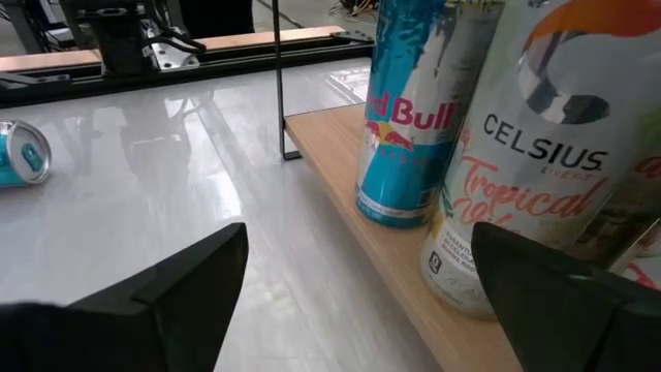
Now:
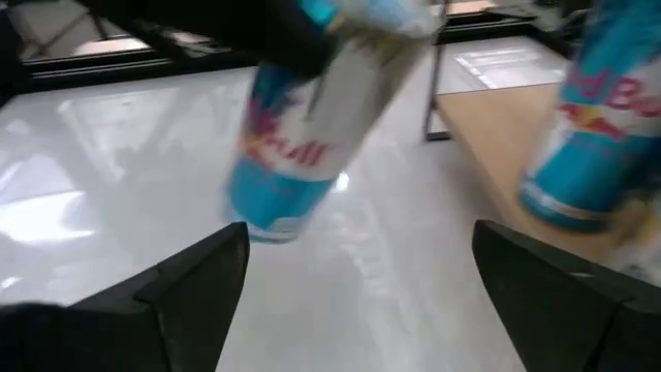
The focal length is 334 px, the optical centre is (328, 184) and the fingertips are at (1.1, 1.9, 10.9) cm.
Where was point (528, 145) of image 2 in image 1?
[358, 157]
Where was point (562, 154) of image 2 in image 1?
[374, 165]
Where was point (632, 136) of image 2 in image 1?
[417, 145]
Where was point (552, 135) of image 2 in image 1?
[368, 149]
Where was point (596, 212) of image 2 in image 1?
[410, 210]
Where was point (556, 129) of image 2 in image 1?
[369, 143]
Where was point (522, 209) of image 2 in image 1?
[359, 215]
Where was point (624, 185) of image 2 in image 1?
[426, 185]
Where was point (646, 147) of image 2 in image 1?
[429, 153]
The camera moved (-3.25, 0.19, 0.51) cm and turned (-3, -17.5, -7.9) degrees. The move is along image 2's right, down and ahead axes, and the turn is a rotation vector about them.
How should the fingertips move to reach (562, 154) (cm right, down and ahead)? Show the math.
Match in image 1: (374, 165)
Lens distortion: small
With the camera's turn undone = (374, 165) rotated by (3, 17.5, 7.9) degrees = (490, 159)
Shift in x = 490 - 562 = -72 px
Pixels from centre = 490 - 328 = 162 px
Depth = (focal length * move right - pixels from centre * move ahead) / shift = (334 * (-3.25) - 162 * 0.51) / (-72) = (-1085.5 - 82.62) / (-72) = -1168.12 / (-72) = 16.2 cm
Right of the camera ~ 11.5 cm
Down from the camera ~ -1.5 cm
Offset = (right, down, depth) - fingertips = (11.5, -1.5, 16.2) - (1.1, 1.9, 10.9) = (10.4, -3.4, 5.3) cm
Between the fingers? no
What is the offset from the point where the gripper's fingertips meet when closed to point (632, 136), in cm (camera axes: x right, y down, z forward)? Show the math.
Match in image 1: (417, 145)
Lens distortion: small
With the camera's turn undone = (417, 145) rotated by (3, 17.5, 7.9) degrees = (548, 142)
Shift in x = 548 - 632 = -84 px
Pixels from centre = 548 - 328 = 220 px
Depth = (focal length * move right - pixels from centre * move ahead) / shift = (334 * (-3.25) - 220 * 0.51) / (-84) = (-1085.5 - 112.2) / (-84) = -1197.7 / (-84) = 14.3 cm
Right of the camera ~ 13.2 cm
Down from the camera ~ -2.1 cm
Offset = (right, down, depth) - fingertips = (13.2, -2.1, 14.3) - (1.1, 1.9, 10.9) = (12.1, -4.0, 3.4) cm
Between the fingers? no
